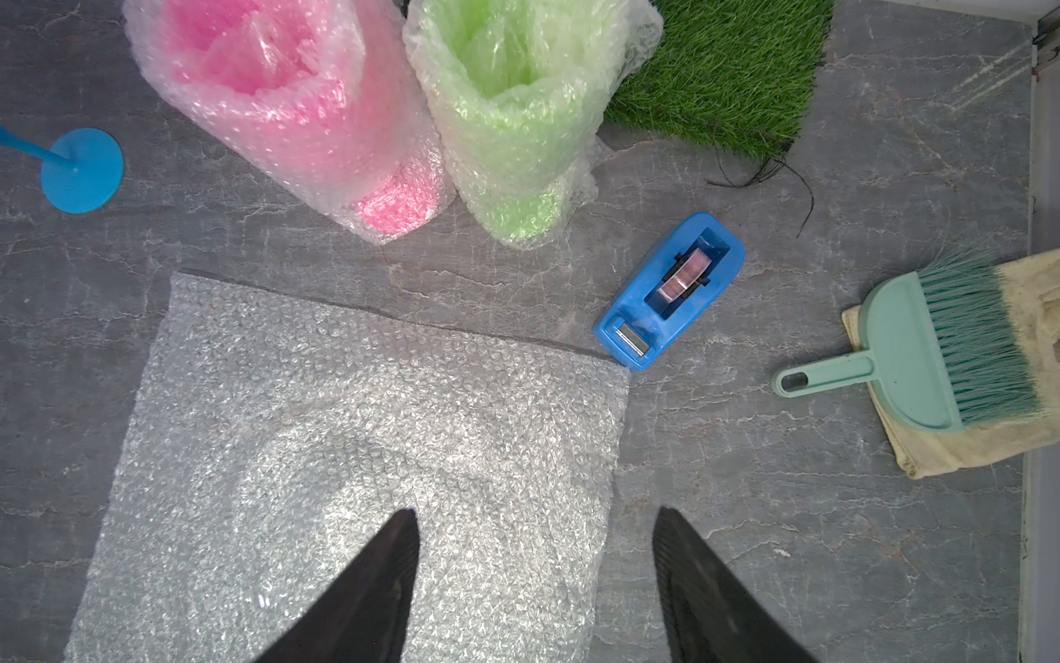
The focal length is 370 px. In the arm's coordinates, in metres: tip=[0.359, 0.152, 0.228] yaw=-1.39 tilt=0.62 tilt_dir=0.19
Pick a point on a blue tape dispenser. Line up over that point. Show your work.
Blue tape dispenser: at (690, 268)
Spot straight below the gripper: (537, 431)
Gap right in the image ≈ 0.108 m
Gap up in the image ≈ 0.111 m
Image right, in the arm's axes = (cos(yaw), sin(yaw)) = (cos(-1.39), sin(-1.39)) = (0.180, -0.984)
Image up, in the arm's axes = (-sin(yaw), cos(yaw)) = (0.984, 0.180)
Move = gap right × image right + gap up × image up = 0.108 × (0.180, -0.984) + 0.111 × (0.984, 0.180) = (0.129, -0.086) m
New position = tip + move = (0.359, 0.152) + (0.129, -0.086) = (0.488, 0.066) m
Length of the move = √(0.129² + (-0.086)²) = 0.155 m
Already lined up (within 0.02 m)? 0.155 ≥ 0.02, so no
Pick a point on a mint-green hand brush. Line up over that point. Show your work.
Mint-green hand brush: at (944, 364)
Spot straight below the gripper: (537, 431)
Gap right in the image ≈ 0.321 m
Gap up in the image ≈ 0.050 m
Image right, in the arm's axes = (cos(yaw), sin(yaw)) = (cos(-1.39), sin(-1.39)) = (0.180, -0.984)
Image up, in the arm's axes = (-sin(yaw), cos(yaw)) = (0.984, 0.180)
Move = gap right × image right + gap up × image up = 0.321 × (0.180, -0.984) + 0.050 × (0.984, 0.180) = (0.107, -0.307) m
New position = tip + move = (0.359, 0.152) + (0.107, -0.307) = (0.466, -0.155) m
Length of the move = √(0.107² + (-0.307)²) = 0.325 m
Already lined up (within 0.02 m)? 0.325 ≥ 0.02, so no
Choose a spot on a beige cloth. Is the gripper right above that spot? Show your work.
Beige cloth: at (929, 454)
Spot straight below the gripper: (537, 431)
Gap right in the image ≈ 0.307 m
Gap up in the image ≈ -0.015 m
Image right, in the arm's axes = (cos(yaw), sin(yaw)) = (cos(-1.39), sin(-1.39)) = (0.180, -0.984)
Image up, in the arm's axes = (-sin(yaw), cos(yaw)) = (0.984, 0.180)
Move = gap right × image right + gap up × image up = 0.307 × (0.180, -0.984) + (-0.015) × (0.984, 0.180) = (0.040, -0.305) m
New position = tip + move = (0.359, 0.152) + (0.040, -0.305) = (0.399, -0.153) m
Length of the move = √(0.040² + (-0.305)²) = 0.308 m
Lined up (within 0.02 m)? 0.308 ≥ 0.02, so no
